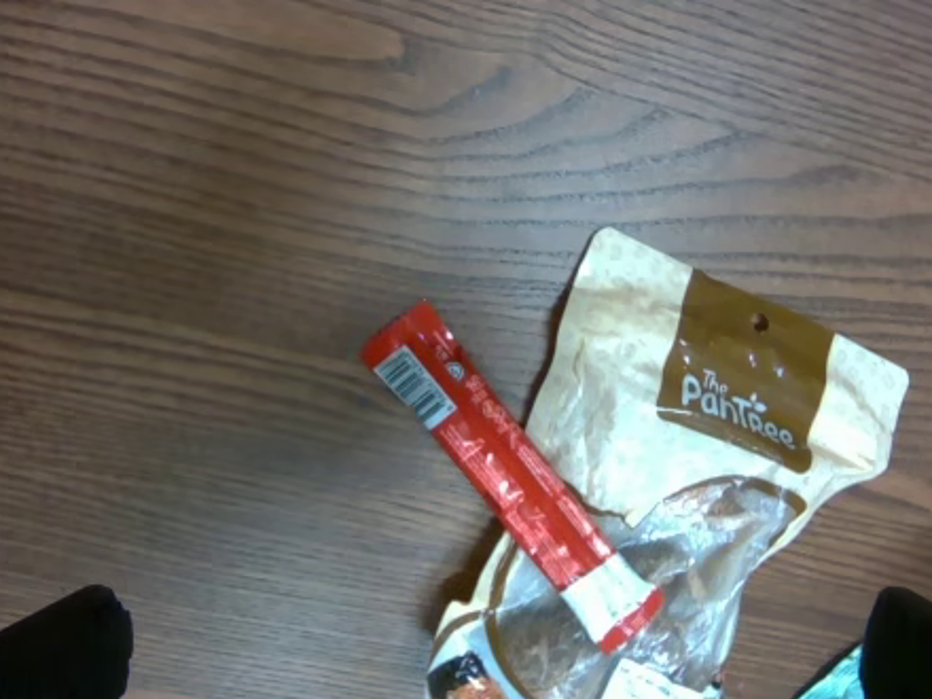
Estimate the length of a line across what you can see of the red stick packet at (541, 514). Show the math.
Physical size ≈ 15.9 cm
Edges: (390, 324), (636, 632)
Size in the image = √((636 − 390)² + (632 − 324)²) = 394 px
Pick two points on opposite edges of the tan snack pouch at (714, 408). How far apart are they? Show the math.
Physical size ≈ 8.6 cm
Edges: (676, 493), (762, 302)
Size in the image = √((762 − 676)² + (493 − 302)²) = 209 px
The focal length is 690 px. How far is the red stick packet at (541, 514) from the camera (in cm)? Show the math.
Depth = focal length × physical size ÷ size in the image = 690 × 15.9 ÷ 394 = 27.8 cm
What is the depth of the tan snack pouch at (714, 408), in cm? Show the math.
Depth = focal length × physical size ÷ size in the image = 690 × 8.6 ÷ 209 = 28.4 cm
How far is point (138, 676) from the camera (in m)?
0.088
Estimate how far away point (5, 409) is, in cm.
26.4
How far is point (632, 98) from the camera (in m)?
0.263
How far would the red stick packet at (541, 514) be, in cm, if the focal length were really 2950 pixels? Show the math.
Depth = focal length × physical size ÷ size in the image = 2950 × 15.9 ÷ 394 = 119.0 cm
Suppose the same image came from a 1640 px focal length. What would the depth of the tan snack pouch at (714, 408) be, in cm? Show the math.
Depth = focal length × physical size ÷ size in the image = 1640 × 8.6 ÷ 209 = 67.5 cm
